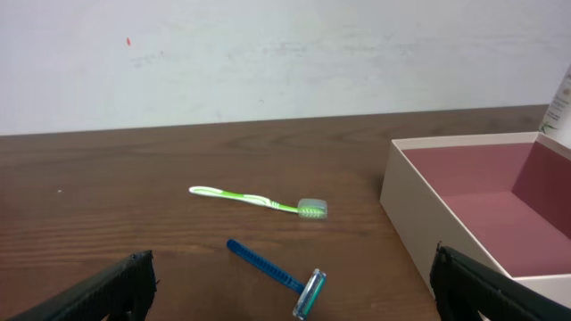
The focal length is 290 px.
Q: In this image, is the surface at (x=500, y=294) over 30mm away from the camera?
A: yes
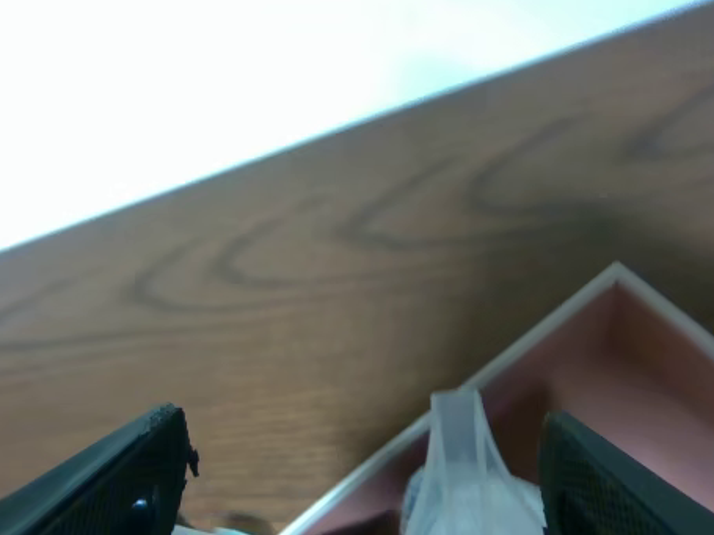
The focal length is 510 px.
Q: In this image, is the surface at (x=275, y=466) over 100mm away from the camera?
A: yes
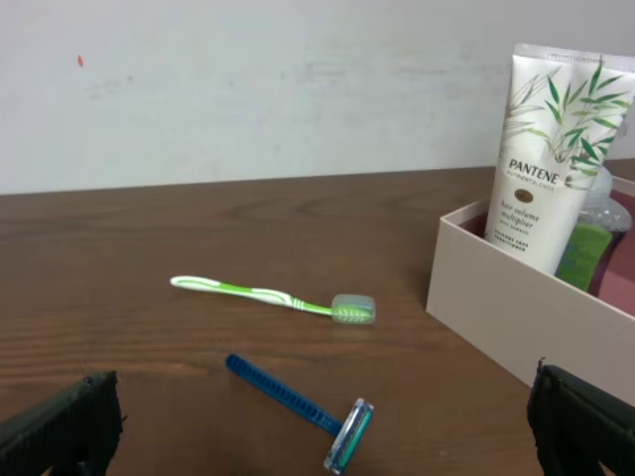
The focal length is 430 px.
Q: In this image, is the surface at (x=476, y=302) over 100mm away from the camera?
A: yes
